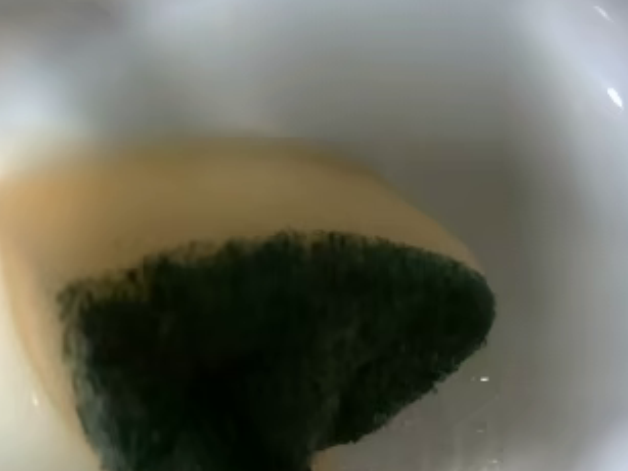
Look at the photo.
Assess if the spot at (x=307, y=95) is at a larger distance from the camera than the spot at (x=524, y=351).
=> no
i need the depth for the spot at (x=50, y=64)
Give it in m.
=> In this image, the depth of the spot at (x=50, y=64) is roughly 0.076 m.
Now find how far the spot at (x=598, y=310) is from the spot at (x=50, y=64). Give it in m.
=> The direct distance between the spot at (x=50, y=64) and the spot at (x=598, y=310) works out to 0.103 m.
Roughly how far is the spot at (x=307, y=95) from the spot at (x=612, y=68) in the actual scene, in m?
=> The segment joining the spot at (x=307, y=95) and the spot at (x=612, y=68) has a length of 0.052 m.
